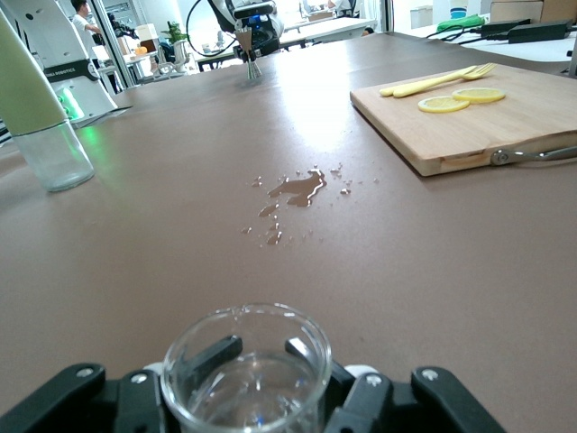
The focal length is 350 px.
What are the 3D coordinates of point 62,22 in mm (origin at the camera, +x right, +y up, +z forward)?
(-565, 486, 856)

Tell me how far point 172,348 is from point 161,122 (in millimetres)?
686

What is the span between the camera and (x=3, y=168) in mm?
663

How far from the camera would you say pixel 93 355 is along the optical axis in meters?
0.205

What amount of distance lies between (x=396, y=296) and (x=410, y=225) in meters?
0.074

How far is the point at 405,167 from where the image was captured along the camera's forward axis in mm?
338

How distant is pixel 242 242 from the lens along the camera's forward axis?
281 millimetres

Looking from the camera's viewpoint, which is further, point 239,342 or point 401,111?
point 401,111

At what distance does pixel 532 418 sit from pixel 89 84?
43.74 inches

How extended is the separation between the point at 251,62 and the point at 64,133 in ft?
1.989

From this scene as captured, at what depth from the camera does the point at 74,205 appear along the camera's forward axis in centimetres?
42.8

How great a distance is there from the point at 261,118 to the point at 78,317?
0.459 meters

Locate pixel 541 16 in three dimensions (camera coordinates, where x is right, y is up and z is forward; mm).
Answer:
(623, 502, 862)

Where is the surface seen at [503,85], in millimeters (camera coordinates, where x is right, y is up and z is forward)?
(277, 174, 451)

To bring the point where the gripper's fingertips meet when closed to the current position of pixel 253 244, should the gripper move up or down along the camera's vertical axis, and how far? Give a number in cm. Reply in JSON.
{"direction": "up", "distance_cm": 3.9}

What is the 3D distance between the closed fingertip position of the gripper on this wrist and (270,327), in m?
0.013

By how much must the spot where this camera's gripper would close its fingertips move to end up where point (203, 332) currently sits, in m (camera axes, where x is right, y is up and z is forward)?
(-0.035, 0.000, 0.019)

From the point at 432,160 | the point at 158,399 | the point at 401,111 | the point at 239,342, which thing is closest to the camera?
the point at 158,399

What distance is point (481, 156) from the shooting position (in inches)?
11.81

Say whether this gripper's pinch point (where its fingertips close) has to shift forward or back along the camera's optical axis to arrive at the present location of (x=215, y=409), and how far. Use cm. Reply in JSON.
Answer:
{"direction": "back", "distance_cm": 4.1}

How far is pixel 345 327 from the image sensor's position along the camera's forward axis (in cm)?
18.7

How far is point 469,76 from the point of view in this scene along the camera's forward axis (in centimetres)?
49.6

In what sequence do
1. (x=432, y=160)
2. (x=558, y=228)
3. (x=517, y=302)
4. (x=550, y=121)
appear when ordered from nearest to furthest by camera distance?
(x=517, y=302) → (x=558, y=228) → (x=432, y=160) → (x=550, y=121)

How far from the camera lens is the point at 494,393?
14.2cm

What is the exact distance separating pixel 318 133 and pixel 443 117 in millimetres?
163

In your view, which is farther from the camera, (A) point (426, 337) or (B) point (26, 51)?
(B) point (26, 51)
